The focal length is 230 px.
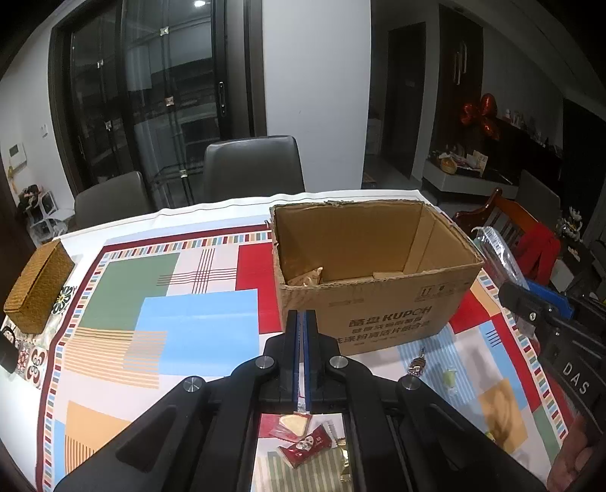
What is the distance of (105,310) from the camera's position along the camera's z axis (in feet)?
1.10

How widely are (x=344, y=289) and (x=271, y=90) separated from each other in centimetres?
124.3

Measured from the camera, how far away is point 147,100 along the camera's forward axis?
3.147 feet

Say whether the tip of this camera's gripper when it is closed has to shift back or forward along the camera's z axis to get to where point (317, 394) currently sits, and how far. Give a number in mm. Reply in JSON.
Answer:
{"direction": "back", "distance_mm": 63}

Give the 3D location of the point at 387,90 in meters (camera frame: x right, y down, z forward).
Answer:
(1.275, -2.444, 2.596)

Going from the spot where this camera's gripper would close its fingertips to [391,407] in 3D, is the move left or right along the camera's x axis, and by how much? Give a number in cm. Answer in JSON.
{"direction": "right", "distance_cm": 2.9}

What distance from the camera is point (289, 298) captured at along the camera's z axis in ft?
0.63

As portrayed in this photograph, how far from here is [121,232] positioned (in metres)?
0.54

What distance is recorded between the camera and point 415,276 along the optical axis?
194 mm

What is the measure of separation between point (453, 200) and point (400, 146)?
1119mm

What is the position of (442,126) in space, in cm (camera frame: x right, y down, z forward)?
(151.6, -139.8, 185.9)

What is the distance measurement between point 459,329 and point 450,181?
7.143 feet

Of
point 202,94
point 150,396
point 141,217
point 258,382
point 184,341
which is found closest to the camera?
point 258,382

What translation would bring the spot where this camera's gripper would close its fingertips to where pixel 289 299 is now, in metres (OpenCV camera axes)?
(-0.008, 0.001, 0.062)

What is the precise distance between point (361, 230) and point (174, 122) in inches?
55.64

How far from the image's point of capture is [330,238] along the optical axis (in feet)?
1.09

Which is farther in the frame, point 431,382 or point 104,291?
point 104,291

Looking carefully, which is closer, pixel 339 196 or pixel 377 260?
pixel 377 260

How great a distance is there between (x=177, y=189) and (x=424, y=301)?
1654 millimetres

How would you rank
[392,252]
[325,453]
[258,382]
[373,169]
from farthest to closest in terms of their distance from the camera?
[373,169] > [392,252] > [325,453] > [258,382]

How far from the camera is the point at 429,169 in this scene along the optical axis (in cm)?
209.0

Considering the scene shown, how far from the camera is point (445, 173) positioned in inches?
72.79

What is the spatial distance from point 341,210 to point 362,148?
3.978ft

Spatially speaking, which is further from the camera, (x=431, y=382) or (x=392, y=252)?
(x=392, y=252)

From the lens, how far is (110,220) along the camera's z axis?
638 millimetres

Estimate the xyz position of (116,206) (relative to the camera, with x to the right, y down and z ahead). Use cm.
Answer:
(-66.6, -18.3, 63.4)

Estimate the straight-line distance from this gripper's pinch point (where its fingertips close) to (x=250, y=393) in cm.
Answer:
7.1
